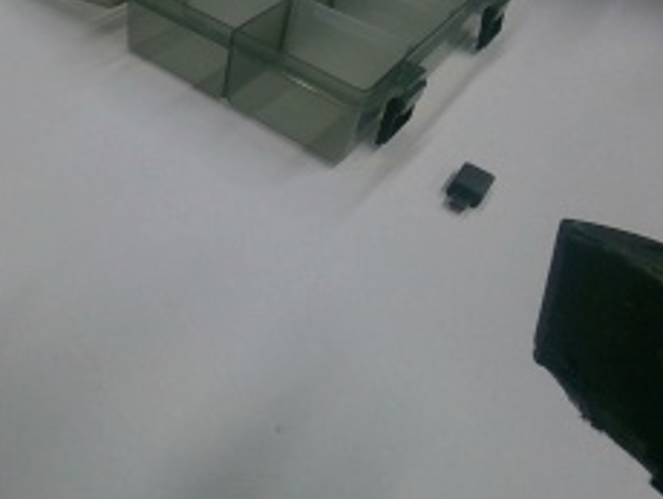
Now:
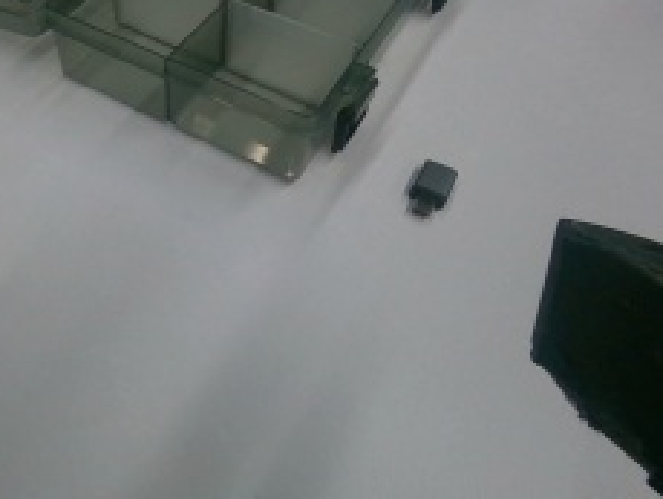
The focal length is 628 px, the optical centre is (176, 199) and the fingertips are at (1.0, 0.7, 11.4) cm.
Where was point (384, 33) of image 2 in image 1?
[436, 42]
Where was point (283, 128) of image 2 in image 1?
[338, 99]
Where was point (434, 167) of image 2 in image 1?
[472, 170]
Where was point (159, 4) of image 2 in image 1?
out of view
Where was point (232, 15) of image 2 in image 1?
[295, 10]
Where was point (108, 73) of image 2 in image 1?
[173, 50]
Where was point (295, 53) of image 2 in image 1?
[349, 52]
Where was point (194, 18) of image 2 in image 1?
[262, 5]
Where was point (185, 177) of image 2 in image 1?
[234, 148]
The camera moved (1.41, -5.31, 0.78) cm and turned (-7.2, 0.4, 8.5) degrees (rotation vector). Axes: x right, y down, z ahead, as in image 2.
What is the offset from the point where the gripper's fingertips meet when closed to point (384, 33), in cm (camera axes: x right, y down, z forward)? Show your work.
Same point in image 1: (436, 42)
Lens distortion: small
Corrected for the turn = (436, 42) rotated by (7.2, -0.4, -8.5) degrees = (409, -83)
Shift in y = -83 − 33 = -116 px
Pixels from centre = -83 − 199 = -282 px
Depth = (focal length × move down − pixels from centre × move ahead) ÷ shift = (628 × (-5.31) − (-282) × 0.78) ÷ (-116) = (-3334.68 − (-219.96)) ÷ (-116) = -3114.72 ÷ (-116) = 26.9 cm
Right of the camera = (x − centre x) × depth ÷ focal length = (384 − 176) × 26.9 ÷ 628 = 8.9 cm
Down from the camera = (y − centre y) × depth ÷ focal length = (33 − 199) × 26.9 ÷ 628 = -7.1 cm
Offset = (right, down, depth) − fingertips = (8.9, -7.1, 26.9) − (1.0, 0.7, 11.4) = (7.9, -7.8, 15.5) cm
Is that point where the fingertips would close? no
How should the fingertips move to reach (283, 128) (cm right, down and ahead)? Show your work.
Same point in image 1: (338, 99)
Lens distortion: small
Corrected for the turn = (338, 99) rotated by (7.2, -0.4, -8.5) degrees = (315, -7)
Shift in y = -7 − 128 = -135 px
Pixels from centre = -7 − 199 = -206 px
Depth = (focal length × move down − pixels from centre × move ahead) ÷ shift = (628 × (-5.31) − (-206) × 0.78) ÷ (-135) = (-3334.68 − (-160.68)) ÷ (-135) = -3174 ÷ (-135) = 23.5 cm
Right of the camera = (x − centre x) × depth ÷ focal length = (283 − 176) × 23.5 ÷ 628 = 4.0 cm
Down from the camera = (y − centre y) × depth ÷ focal length = (128 − 199) × 23.5 ÷ 628 = -2.7 cm
Offset = (right, down, depth) − fingertips = (4.0, -2.7, 23.5) − (1.0, 0.7, 11.4) = (3.0, -3.4, 12.1) cm
Is that point where the fingertips would close? no
